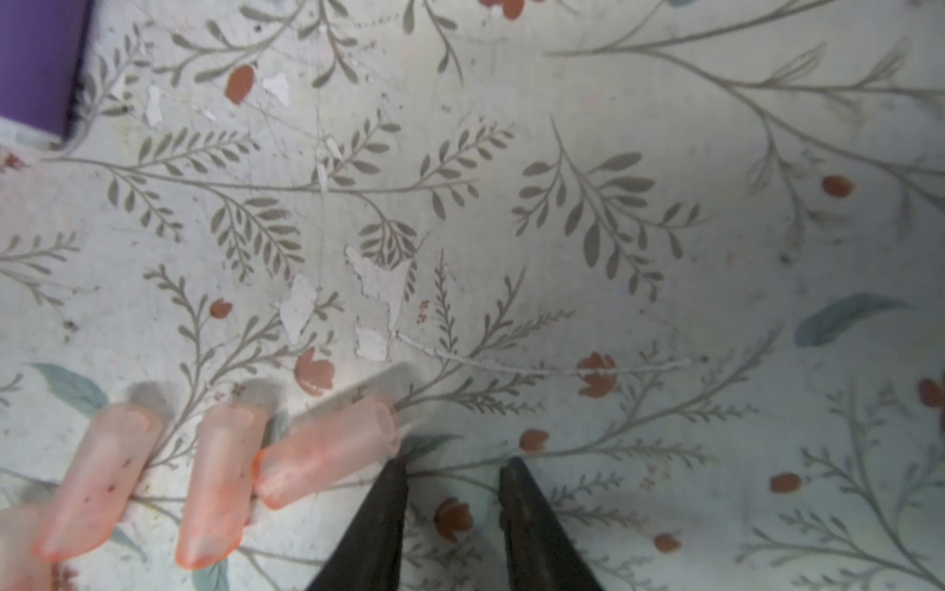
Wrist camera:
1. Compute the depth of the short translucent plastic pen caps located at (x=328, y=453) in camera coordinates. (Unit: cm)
9.2
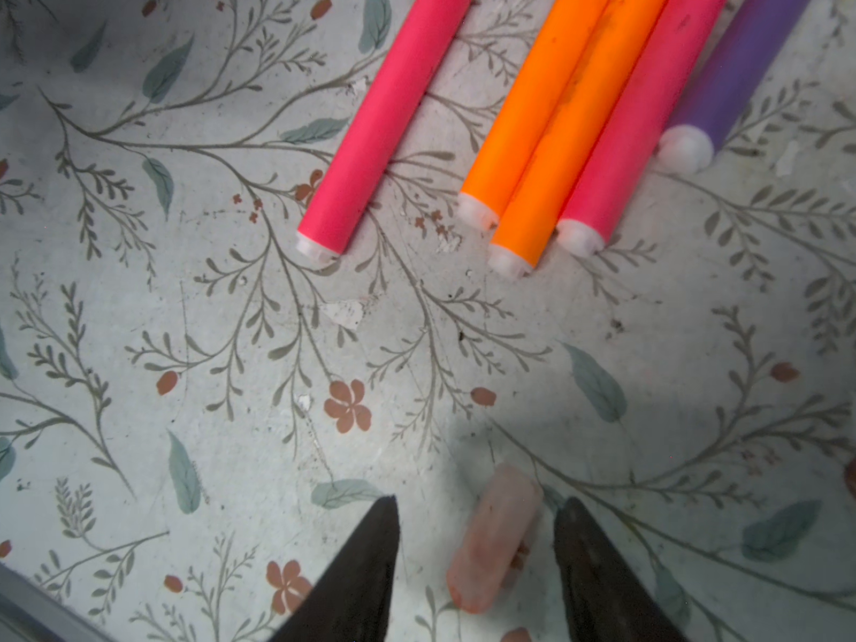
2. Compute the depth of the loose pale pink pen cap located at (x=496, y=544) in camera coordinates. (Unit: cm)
10.4
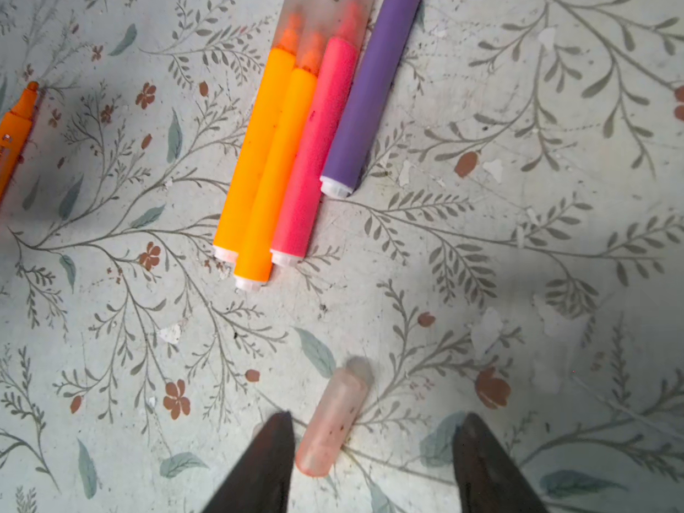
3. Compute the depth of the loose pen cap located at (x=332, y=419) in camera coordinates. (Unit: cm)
14.4
